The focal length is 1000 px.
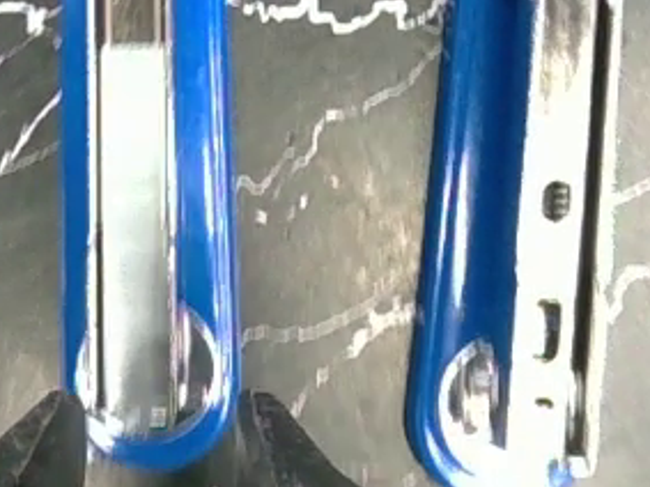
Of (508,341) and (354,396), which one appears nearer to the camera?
(508,341)

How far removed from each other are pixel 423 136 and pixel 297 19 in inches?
1.42

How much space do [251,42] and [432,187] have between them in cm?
4.8

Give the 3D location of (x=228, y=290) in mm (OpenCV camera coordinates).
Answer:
(-20, 10, 204)

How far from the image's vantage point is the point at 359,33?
0.213 m

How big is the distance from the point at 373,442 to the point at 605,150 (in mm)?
75

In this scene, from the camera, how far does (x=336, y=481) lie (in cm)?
10.5

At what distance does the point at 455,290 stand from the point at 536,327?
0.074ft

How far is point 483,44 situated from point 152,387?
3.73 inches

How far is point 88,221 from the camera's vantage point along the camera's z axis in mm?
181

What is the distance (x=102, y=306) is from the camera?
0.178 meters

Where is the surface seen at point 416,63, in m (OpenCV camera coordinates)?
(0.018, -0.037, 0.214)

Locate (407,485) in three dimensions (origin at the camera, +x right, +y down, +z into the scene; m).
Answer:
(0.017, 0.051, 0.211)

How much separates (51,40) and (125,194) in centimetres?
5.0

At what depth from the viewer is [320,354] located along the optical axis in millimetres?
210

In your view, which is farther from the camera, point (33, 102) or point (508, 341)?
point (33, 102)

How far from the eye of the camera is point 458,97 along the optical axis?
20.8cm

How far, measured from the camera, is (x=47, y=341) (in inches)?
8.11

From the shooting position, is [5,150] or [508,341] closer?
[508,341]

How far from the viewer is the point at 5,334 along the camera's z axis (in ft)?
0.674

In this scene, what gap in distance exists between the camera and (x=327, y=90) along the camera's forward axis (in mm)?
212
